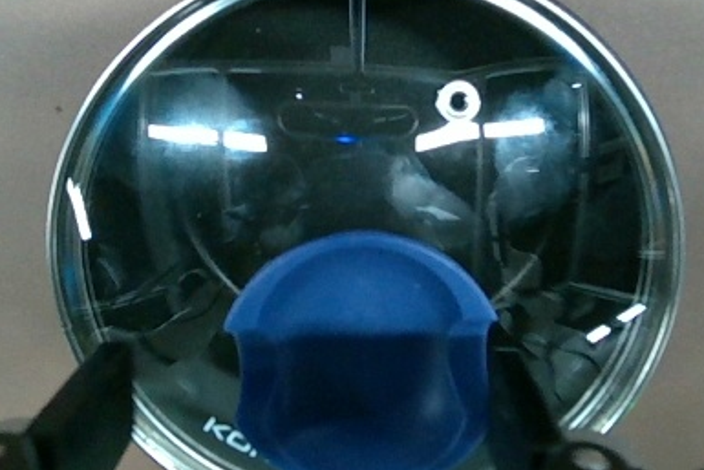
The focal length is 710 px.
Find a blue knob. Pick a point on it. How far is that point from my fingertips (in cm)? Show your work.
Where the fingertips would meet: pixel (310, 398), depth ≈ 16.4 cm
Blue knob: pixel (359, 370), depth ≈ 14.8 cm
Ahead = object depth - fingertip depth = 14.8 - 16.4 = -1.6 cm
Right of the fingertips ≈ 1.1 cm
Down from the fingertips ≈ -1.2 cm
Distance = sqrt(ahead^2 + right^2 + down^2) = sqrt((-1.6)^2 + 1.1^2 + (-1.2)^2) = 2.3 cm
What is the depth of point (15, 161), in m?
0.276
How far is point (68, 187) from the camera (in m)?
0.187
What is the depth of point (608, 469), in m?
0.106
